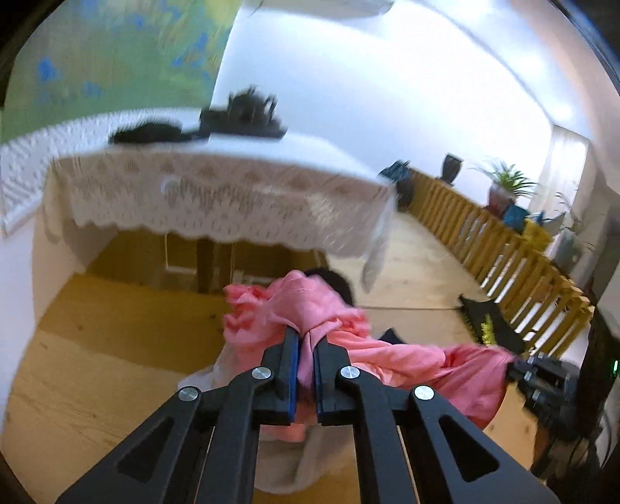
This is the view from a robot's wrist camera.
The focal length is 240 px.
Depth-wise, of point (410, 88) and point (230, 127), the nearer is point (230, 127).
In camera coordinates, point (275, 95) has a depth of 131.5 centimeters.
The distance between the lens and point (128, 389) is 25.3 centimeters.
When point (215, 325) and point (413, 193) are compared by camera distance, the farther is point (413, 193).
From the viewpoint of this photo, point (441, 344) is 49.5 centimeters away.
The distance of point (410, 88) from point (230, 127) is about 162.5 centimeters.
